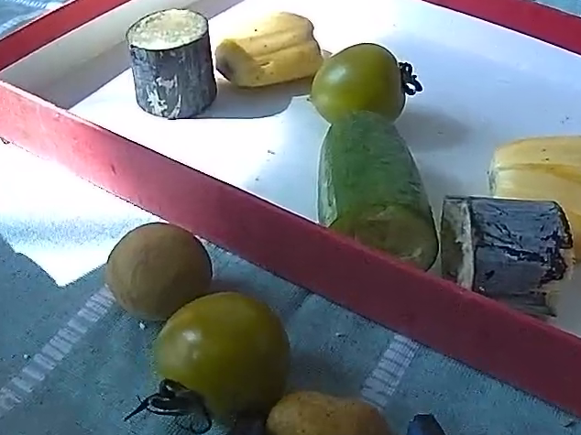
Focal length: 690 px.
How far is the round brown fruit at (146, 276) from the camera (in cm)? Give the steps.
Actual size ≈ 3.0 cm
Edge pixels: (115, 298), (198, 240)
Size in the image = sqrt((198 - 115)^2 + (298 - 240)^2) = 101 px
Distance = focal length * actual size / size in the image = 690 * 3.0 / 101 = 20.5 cm
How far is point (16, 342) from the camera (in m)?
0.19
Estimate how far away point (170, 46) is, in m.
0.25
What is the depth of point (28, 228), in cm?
22.6
